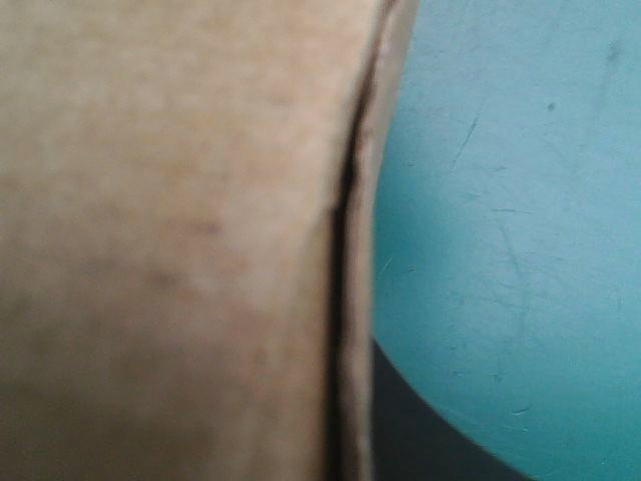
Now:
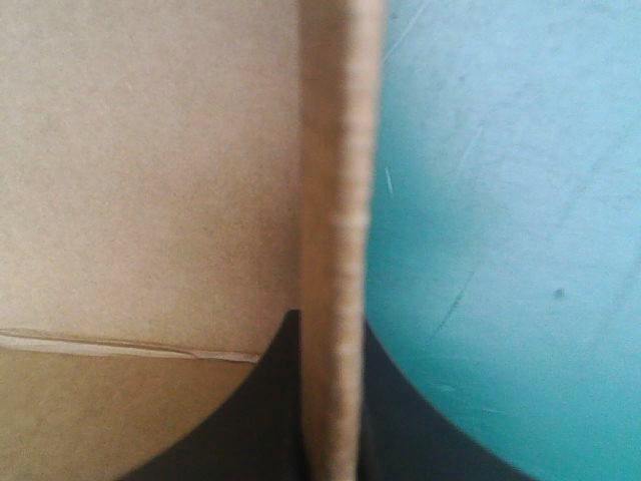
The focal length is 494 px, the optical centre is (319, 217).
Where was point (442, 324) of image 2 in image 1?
[472, 142]
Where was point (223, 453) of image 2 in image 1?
on the gripper
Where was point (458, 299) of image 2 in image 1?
[483, 120]
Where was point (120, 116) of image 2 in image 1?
out of view
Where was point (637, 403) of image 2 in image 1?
[633, 192]
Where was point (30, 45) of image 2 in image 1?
out of view
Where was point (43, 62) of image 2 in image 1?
out of view
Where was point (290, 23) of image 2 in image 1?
out of view
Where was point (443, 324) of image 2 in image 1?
[473, 142]
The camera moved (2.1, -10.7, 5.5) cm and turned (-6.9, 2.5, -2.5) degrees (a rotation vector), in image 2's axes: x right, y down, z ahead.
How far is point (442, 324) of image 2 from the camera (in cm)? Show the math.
Match in image 1: (472, 142)
Lens distortion: small
Corrected for the turn = (472, 142) rotated by (6.9, -2.5, 2.5) degrees = (457, 88)
Disparity in y = 88 − 324 = -236 px
Pixels from centre = 88 − 217 = -129 px
Depth = (focal length × move down − pixels from centre × move ahead) / disparity = (494 × (-10.7) − (-129) × 5.5) / (-236) = (-5285.8 − (-709.5)) / (-236) = -4576.3 / (-236) = 19.4 cm
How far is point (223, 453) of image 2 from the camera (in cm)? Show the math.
Match in image 1: it moves with the camera, so can't triangulate
Depth by eye ≈ 6.5 cm
